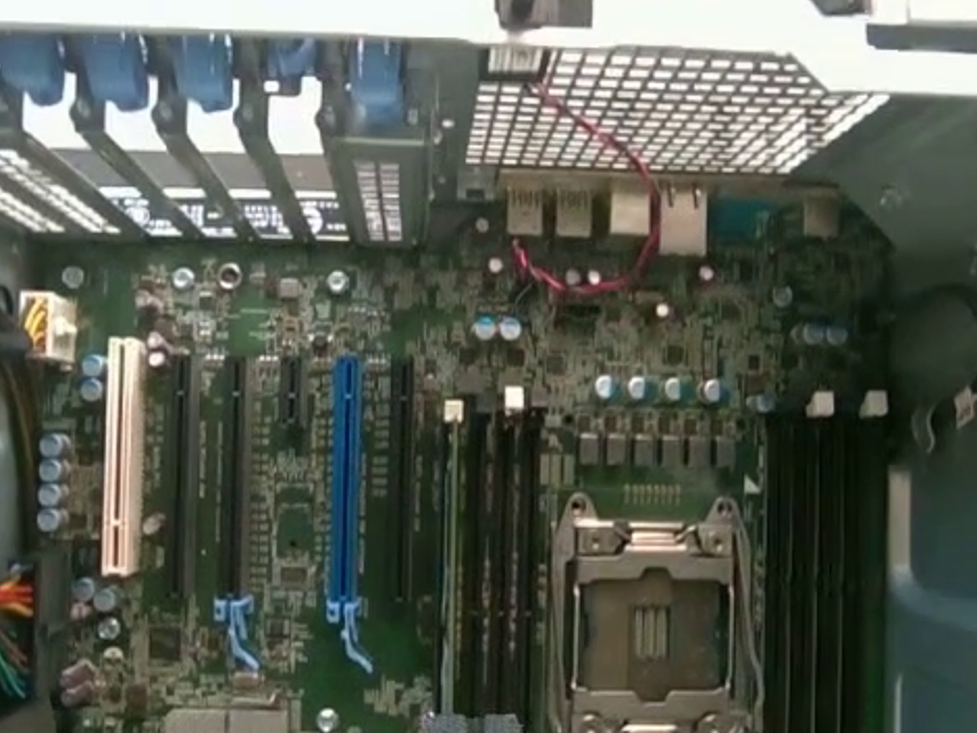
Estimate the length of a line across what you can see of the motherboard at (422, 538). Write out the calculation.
Actual size ≈ 30.2 cm
Endpoints: (69, 543), (861, 532)
Size in pixels = √((861 - 69)² + (543 - 532)²) = 792 px
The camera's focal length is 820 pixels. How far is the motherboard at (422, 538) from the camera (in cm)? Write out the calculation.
Depth = focal length × actual size / size in pixels = 820 × 30.2 / 792 = 31.3 cm
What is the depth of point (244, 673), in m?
0.307
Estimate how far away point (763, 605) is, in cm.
31.3
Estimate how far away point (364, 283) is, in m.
0.313
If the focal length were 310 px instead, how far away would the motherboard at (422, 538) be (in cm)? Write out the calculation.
Depth = focal length × actual size / size in pixels = 310 × 30.2 / 792 = 11.8 cm
